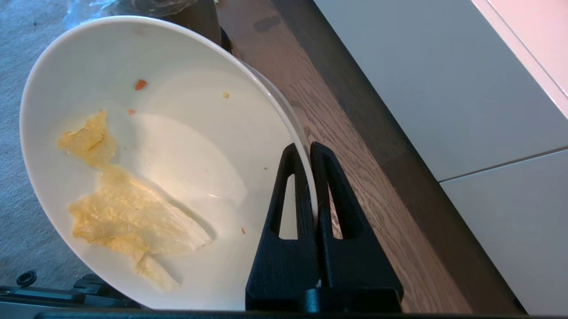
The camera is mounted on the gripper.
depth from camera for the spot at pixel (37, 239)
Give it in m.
Its depth is about 0.635 metres.
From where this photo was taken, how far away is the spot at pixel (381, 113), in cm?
I'd estimate 77.1 centimetres.
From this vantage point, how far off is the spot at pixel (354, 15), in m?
Close to 0.601 metres.
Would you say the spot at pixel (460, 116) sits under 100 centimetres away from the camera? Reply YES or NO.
YES
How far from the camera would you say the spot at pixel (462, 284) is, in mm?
Close to 687 millimetres.
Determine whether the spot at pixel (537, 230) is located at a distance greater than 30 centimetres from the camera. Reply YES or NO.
YES
